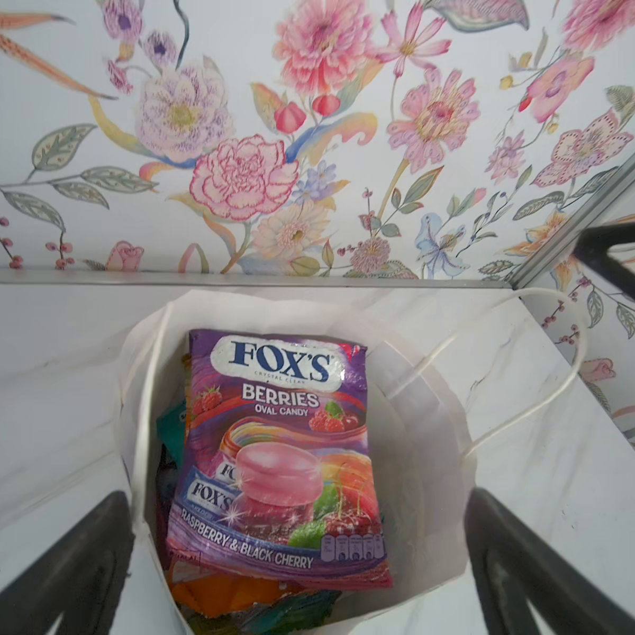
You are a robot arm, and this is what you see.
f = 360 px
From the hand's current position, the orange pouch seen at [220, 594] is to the left.
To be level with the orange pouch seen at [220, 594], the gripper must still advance 5.5 cm.
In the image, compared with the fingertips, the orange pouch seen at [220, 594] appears lower.
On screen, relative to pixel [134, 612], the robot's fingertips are higher.
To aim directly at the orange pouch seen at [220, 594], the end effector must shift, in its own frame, down.
